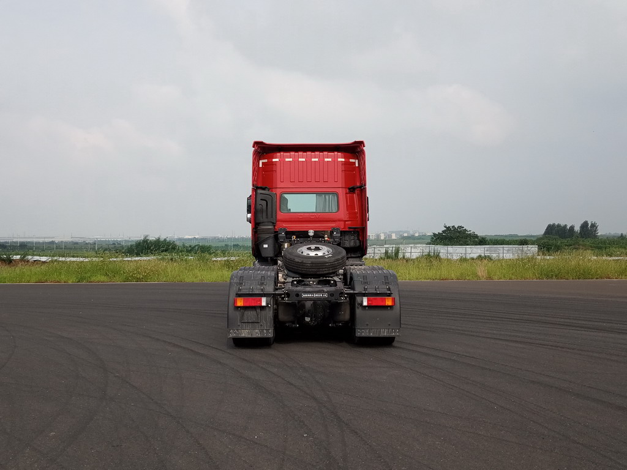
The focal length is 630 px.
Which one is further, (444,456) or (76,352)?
(76,352)

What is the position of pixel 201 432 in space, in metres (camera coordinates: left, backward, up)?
(0.85, -4.82, -1.52)

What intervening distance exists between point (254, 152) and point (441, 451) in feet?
26.4

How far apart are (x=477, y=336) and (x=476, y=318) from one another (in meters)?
2.15

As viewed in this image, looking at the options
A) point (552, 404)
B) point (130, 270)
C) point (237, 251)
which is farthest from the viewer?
point (237, 251)

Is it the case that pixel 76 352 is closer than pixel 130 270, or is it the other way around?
pixel 76 352

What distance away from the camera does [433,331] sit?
10.1 m

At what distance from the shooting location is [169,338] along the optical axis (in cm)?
951

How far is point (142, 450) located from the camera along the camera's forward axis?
14.6 feet

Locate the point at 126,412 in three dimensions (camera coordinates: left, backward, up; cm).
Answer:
(161, -541, -153)

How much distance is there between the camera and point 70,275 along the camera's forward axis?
76.3 feet

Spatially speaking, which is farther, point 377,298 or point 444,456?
point 377,298

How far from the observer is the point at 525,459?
428 centimetres

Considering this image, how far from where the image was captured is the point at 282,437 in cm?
472

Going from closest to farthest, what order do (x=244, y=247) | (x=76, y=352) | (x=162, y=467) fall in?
(x=162, y=467) < (x=76, y=352) < (x=244, y=247)

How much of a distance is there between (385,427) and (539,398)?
179 cm

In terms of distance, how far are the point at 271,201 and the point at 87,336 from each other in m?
3.69

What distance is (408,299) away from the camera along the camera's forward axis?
49.9 ft

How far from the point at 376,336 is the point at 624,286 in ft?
45.9

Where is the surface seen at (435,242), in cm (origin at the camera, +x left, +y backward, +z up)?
(-1211, -6250, -70)

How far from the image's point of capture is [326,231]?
11.0 m

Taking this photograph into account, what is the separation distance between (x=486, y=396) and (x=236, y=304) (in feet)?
12.5

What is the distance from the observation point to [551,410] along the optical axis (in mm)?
5480
